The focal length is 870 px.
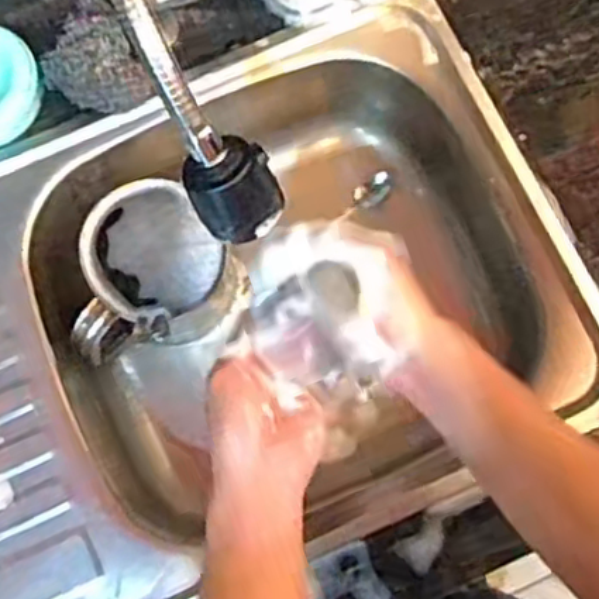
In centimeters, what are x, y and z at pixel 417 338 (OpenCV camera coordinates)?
(7.2, 2.4, 53.1)

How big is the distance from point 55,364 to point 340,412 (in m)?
0.25

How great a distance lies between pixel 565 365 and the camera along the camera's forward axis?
2.235 feet

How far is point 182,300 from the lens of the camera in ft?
2.27

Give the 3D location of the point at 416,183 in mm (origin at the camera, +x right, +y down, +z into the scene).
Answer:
(110, -109, 815)

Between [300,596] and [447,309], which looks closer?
[300,596]

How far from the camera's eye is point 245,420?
52.8cm

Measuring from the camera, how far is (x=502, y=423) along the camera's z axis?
509 mm

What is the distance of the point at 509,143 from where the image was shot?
2.277 ft

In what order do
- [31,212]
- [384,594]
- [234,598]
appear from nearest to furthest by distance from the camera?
1. [234,598]
2. [384,594]
3. [31,212]

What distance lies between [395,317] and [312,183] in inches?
12.02

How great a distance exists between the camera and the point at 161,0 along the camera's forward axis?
0.69 meters

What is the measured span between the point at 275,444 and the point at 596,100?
399 millimetres

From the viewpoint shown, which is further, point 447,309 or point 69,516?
point 447,309

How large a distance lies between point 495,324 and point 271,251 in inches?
11.71

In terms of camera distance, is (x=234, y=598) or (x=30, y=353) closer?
(x=234, y=598)

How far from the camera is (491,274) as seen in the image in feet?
2.50

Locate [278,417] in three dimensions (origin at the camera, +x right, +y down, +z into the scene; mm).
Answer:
(-13, 74, 548)

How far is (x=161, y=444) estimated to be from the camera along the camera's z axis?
2.477 ft

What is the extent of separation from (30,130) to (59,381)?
214 millimetres

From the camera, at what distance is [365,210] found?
2.721ft

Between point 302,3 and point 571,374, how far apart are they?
378 mm

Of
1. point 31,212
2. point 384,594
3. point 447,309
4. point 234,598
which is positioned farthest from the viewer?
point 447,309
